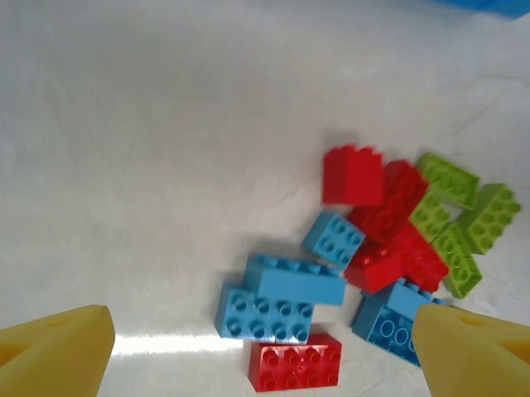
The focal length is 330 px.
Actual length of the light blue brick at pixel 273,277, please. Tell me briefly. Around 6.8 centimetres long.
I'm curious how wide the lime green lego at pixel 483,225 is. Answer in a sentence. It measures about 3.1 centimetres.
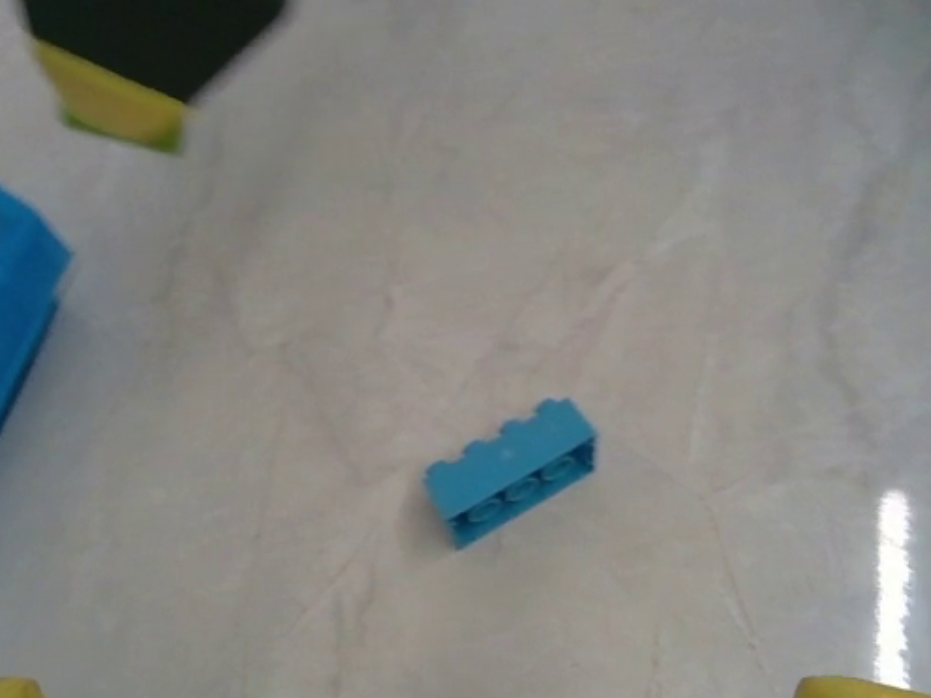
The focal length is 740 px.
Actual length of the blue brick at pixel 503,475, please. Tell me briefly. Around 6.3 centimetres long.
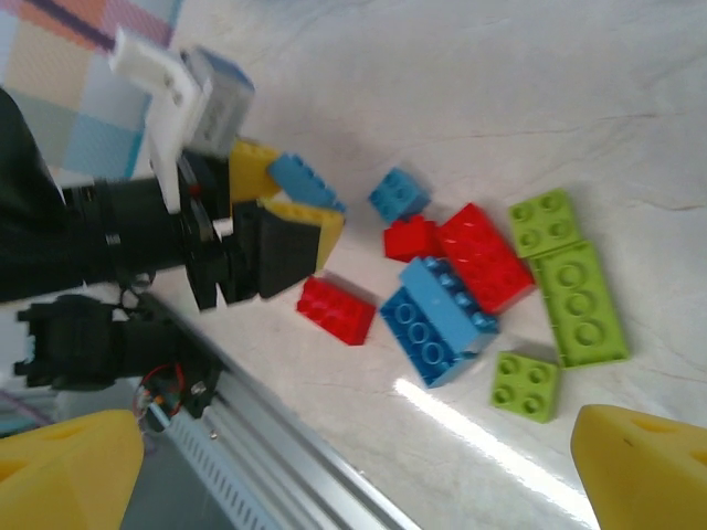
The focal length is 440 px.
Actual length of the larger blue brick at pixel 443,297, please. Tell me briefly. Around 6.7 centimetres long.
